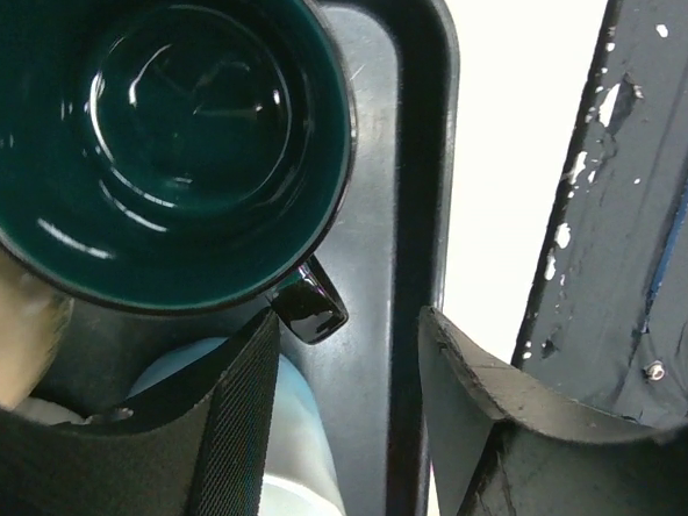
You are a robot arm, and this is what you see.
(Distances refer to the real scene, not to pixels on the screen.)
Distance (the point at (445, 151), the point at (394, 246)): 1.9 in.
the point at (170, 328) depth value: 8.5 in.
the point at (445, 151) depth value: 7.5 in.
the point at (99, 151) distance from viewpoint: 6.3 in.
the point at (394, 246) z distance from camera: 8.7 in.
Euclidean distance the point at (173, 223) to the point at (99, 151): 1.3 in.
